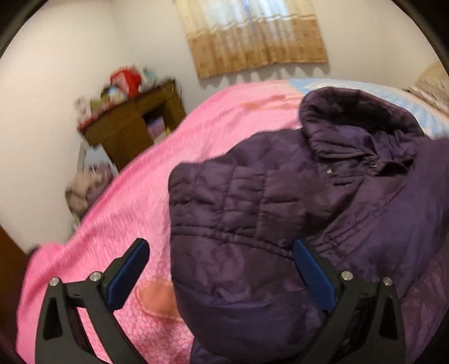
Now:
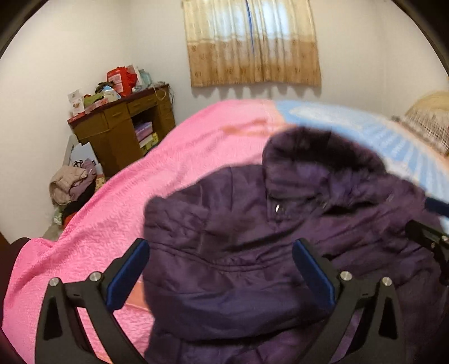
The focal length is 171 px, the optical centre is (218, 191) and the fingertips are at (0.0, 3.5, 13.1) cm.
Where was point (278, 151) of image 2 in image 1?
[315, 110]
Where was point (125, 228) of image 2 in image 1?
[144, 217]
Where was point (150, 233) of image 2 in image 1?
[182, 212]
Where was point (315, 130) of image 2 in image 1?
[344, 90]
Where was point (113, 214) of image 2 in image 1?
[129, 202]
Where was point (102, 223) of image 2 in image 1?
[117, 214]
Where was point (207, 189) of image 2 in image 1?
[242, 157]
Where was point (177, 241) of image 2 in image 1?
[224, 218]
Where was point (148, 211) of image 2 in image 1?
[176, 182]
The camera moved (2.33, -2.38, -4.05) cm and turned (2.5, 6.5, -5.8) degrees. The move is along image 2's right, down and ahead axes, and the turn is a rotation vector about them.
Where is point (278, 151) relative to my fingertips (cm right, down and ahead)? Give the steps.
Match in image 1: (315, 110)
Lens distortion: too large to triangulate
Depth by eye ≈ 24.9 cm
Right of the camera ≈ 9.2 cm
Down from the camera ≈ -6.2 cm
From the fingertips = (right, down, depth) - fingertips = (9.2, -6.2, 24.9) - (0.0, 3.5, 13.1) = (9.2, -9.7, 11.8) cm
Between the fingers? no
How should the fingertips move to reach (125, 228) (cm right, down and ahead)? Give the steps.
Match in image 1: (144, 217)
Lens distortion: too large to triangulate
Depth by eye ≈ 20.4 cm
Right of the camera ≈ -12.8 cm
Down from the camera ≈ 5.0 cm
From the fingertips = (right, down, depth) - fingertips = (-12.8, 5.0, 20.4) - (0.0, 3.5, 13.1) = (-12.8, 1.5, 7.3) cm
Between the fingers? no
